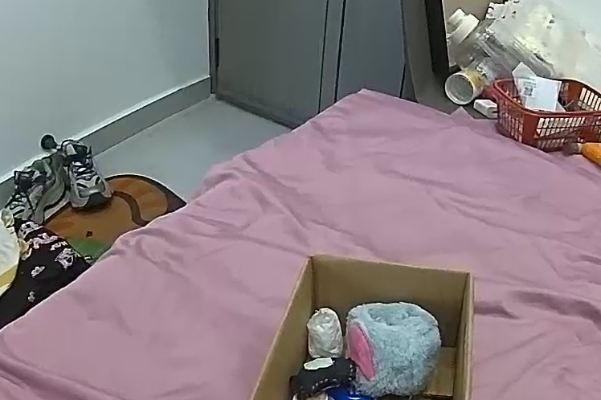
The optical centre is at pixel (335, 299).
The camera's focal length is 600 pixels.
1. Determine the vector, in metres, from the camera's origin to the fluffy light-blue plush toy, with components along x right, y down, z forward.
0.055, 0.042, 0.487
